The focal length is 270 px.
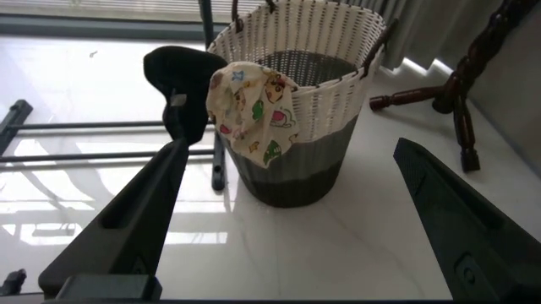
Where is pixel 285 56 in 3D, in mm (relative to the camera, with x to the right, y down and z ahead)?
(49, -286, 824)

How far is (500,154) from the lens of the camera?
103.6cm

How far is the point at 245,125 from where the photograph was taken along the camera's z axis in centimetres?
43.0

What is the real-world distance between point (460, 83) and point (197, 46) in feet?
3.669

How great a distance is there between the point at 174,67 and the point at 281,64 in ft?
1.524

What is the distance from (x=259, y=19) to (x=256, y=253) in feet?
2.021

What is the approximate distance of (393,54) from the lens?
1224 mm

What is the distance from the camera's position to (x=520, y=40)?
103.4cm

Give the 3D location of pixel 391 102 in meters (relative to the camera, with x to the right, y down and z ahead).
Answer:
(0.485, -0.190, 1.075)

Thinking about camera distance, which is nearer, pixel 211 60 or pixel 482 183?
pixel 211 60

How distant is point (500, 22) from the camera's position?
784mm

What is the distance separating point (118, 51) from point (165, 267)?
1047mm

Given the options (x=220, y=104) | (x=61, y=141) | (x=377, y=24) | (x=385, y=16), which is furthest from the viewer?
(x=385, y=16)

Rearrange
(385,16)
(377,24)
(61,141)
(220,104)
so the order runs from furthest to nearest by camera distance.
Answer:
1. (385,16)
2. (61,141)
3. (377,24)
4. (220,104)

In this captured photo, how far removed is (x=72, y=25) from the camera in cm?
127.6

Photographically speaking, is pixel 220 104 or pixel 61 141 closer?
pixel 220 104

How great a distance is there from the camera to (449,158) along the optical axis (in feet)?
3.259

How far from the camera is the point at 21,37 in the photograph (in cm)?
126.5

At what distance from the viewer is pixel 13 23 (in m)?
1.256

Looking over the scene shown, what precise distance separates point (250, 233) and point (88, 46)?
117.8 centimetres

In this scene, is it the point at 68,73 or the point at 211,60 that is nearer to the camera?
the point at 211,60

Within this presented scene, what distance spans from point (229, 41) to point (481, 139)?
1.072 m

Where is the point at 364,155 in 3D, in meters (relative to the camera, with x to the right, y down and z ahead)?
(0.344, 0.018, 0.980)
